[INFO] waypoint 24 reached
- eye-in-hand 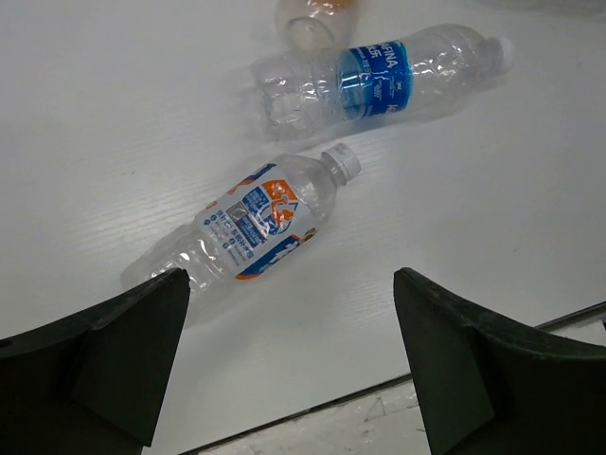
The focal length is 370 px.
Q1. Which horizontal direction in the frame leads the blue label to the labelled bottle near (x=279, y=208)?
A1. left

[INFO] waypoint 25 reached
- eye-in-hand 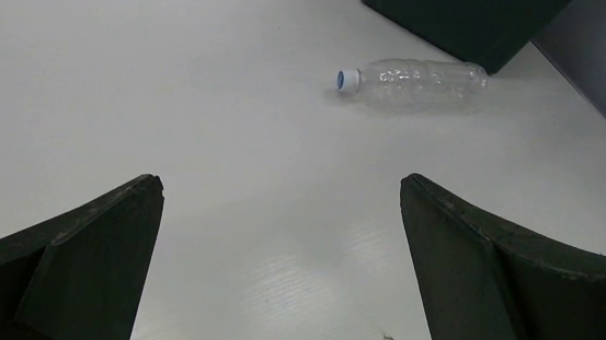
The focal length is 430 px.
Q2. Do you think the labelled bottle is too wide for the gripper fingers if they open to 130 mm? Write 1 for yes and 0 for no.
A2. 0

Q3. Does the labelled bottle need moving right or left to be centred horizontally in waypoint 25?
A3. left

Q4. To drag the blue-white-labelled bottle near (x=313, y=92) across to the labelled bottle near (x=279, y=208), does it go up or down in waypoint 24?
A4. down

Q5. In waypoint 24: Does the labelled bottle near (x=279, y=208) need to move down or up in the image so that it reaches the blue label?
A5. up

